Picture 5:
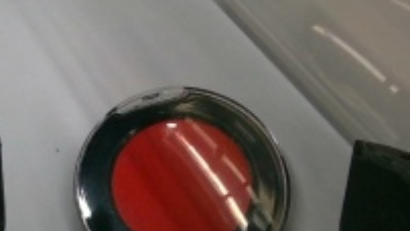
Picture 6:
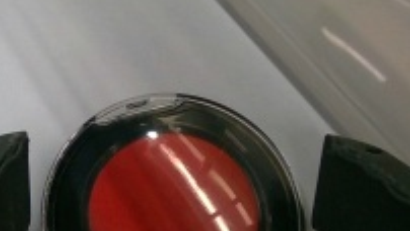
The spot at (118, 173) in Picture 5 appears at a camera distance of 5.1 inches.
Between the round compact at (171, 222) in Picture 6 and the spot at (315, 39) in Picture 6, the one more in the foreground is the round compact at (171, 222) in Picture 6.
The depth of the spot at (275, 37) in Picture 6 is 5.7 inches.
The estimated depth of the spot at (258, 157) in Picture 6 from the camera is 4.5 inches.
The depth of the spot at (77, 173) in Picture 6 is 4.1 inches.
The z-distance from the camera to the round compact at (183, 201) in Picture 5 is 5.0 inches.
